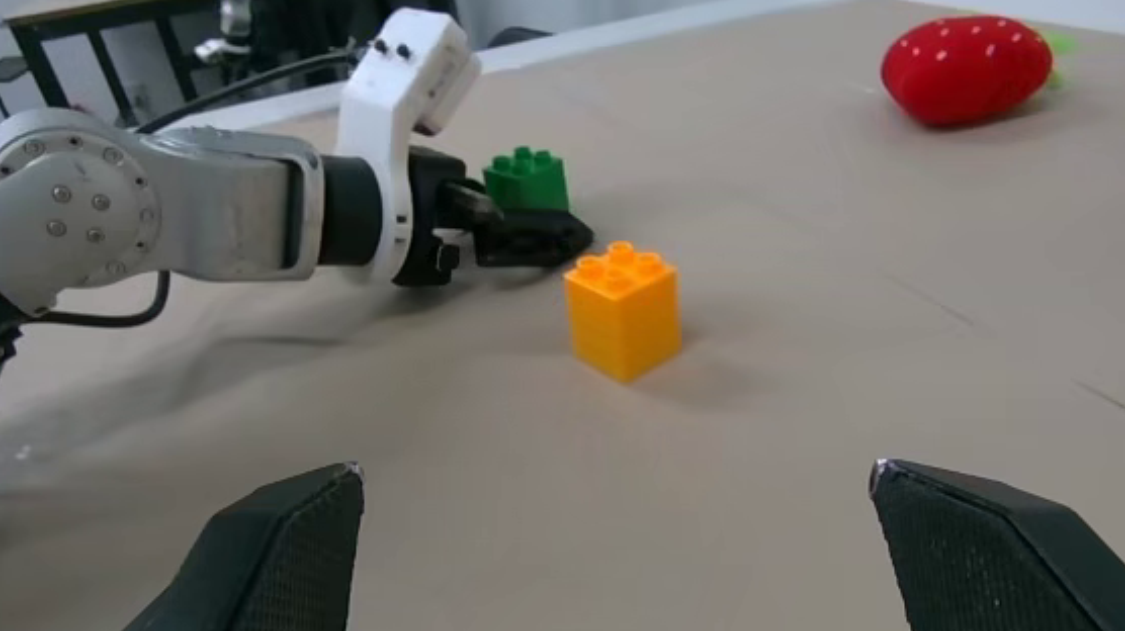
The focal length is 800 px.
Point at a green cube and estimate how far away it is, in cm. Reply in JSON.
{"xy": [523, 181], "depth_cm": 40.8}
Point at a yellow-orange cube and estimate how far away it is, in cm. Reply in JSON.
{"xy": [622, 296], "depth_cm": 29.9}
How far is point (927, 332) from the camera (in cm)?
31.0
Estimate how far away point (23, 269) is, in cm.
28.2
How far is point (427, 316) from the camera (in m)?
0.366
